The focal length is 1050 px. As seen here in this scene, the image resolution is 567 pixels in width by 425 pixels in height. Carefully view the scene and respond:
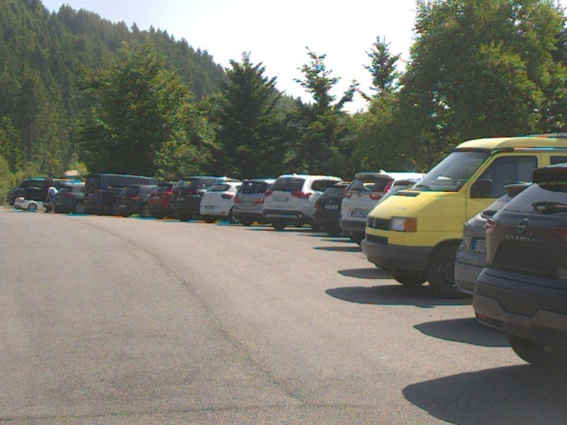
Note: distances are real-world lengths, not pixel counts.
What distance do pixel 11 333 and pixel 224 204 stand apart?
28.3 meters

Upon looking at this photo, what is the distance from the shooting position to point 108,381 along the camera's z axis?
25.0 ft

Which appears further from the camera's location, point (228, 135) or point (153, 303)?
point (228, 135)

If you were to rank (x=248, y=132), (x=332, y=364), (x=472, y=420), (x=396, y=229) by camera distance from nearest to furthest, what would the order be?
(x=472, y=420) < (x=332, y=364) < (x=396, y=229) < (x=248, y=132)

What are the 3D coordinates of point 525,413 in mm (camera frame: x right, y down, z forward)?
(1559, 1233, 6742)

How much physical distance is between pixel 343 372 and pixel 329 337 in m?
1.60

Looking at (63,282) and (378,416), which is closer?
(378,416)

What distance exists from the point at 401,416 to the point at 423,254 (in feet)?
20.8

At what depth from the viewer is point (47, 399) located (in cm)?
703

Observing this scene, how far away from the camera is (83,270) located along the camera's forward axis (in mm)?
16366

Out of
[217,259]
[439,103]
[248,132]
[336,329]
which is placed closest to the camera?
[336,329]

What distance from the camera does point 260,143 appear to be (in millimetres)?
52092

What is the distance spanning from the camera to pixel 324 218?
2929cm

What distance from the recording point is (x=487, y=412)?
21.7 feet

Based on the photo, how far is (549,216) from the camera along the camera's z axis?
7.14m

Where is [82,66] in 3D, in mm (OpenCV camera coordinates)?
(-13258, -9220, 68918)

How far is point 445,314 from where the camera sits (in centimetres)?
1126

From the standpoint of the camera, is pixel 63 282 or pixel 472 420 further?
pixel 63 282

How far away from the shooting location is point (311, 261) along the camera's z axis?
59.5ft

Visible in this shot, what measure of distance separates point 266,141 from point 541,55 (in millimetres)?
19726

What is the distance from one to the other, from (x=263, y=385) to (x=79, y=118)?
63.9m

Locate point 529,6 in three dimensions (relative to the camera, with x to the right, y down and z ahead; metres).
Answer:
(8.18, -6.54, 34.51)

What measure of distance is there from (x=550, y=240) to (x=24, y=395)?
3736mm
